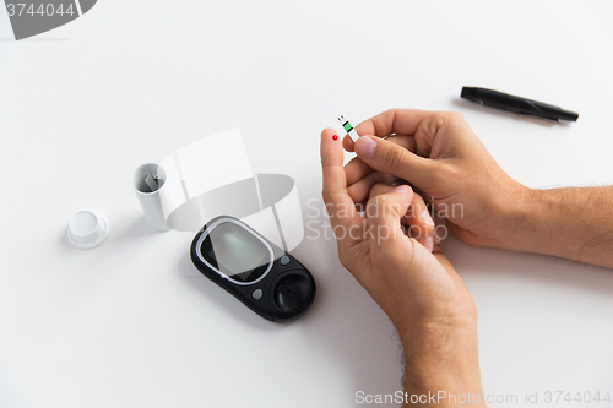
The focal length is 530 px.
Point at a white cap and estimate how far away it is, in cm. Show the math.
Location: (87, 229)
Edge pixels: (69, 239), (106, 221)
Size in the image = √((106 − 69)² + (239 − 221)²) = 41 px
Actual size ≈ 2.8 cm
Depth = focal length × actual size ÷ size in the image = 530 × 2.8 ÷ 41 = 36.2 cm
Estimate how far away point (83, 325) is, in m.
0.342
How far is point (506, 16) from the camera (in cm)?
47.7
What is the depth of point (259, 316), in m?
0.345
